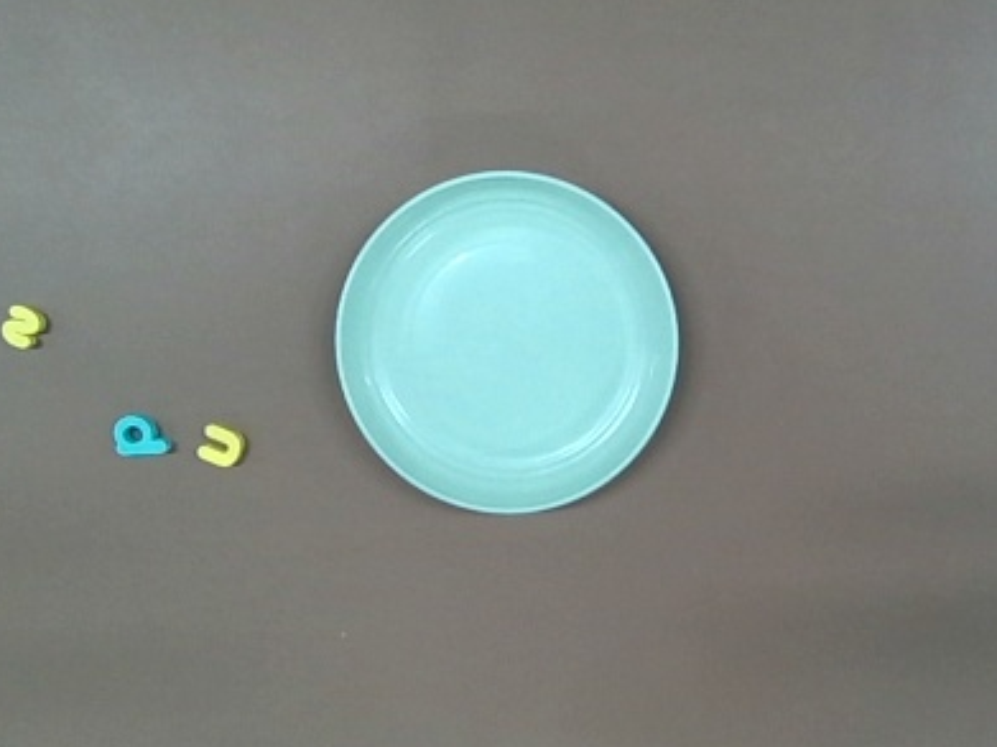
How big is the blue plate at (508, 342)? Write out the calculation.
Actual span ≈ 20.0 cm
Opposite edges: (507, 172), (507, 513)
Span in the image = 513 − 172 = 341 px
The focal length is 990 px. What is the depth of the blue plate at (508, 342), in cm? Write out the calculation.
Distance = focal length × actual span / span in the image = 990 × 20.0 / 341 = 58.1 cm
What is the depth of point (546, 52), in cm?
56.7
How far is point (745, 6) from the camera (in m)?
0.56
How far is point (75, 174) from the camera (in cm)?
58.3
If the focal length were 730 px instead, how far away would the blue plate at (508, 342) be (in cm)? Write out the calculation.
Distance = focal length × actual span / span in the image = 730 × 20.0 / 341 = 42.8 cm
